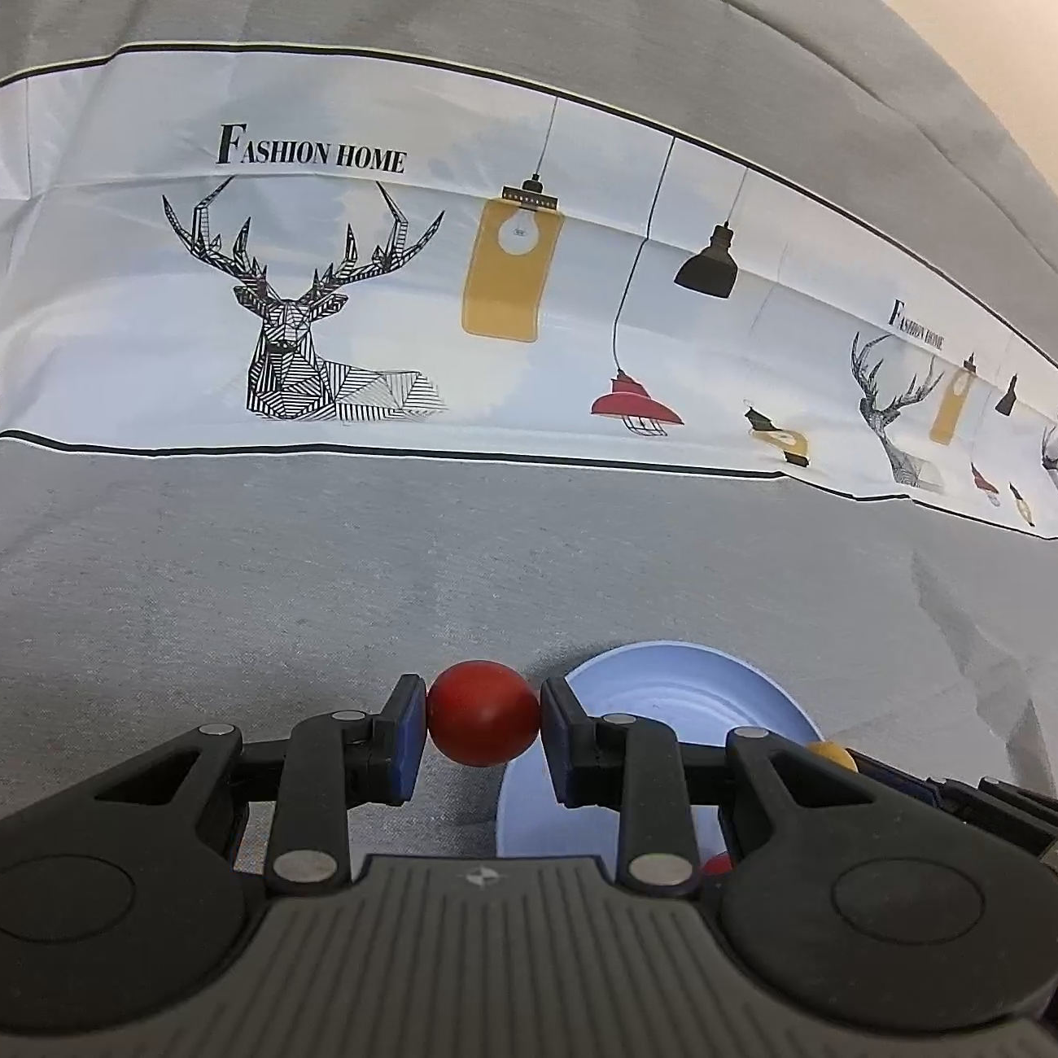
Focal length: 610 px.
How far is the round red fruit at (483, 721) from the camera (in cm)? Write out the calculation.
Real size: about 2.7 cm
Opposite edges: (483, 661), (483, 767)
Size in the image = 767 - 661 = 106 px
Distance from the camera = focal length * real size / size in the image = 610 * 2.7 / 106 = 15.5 cm
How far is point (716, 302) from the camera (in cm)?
46.4
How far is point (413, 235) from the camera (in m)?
0.385
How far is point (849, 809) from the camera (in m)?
0.064
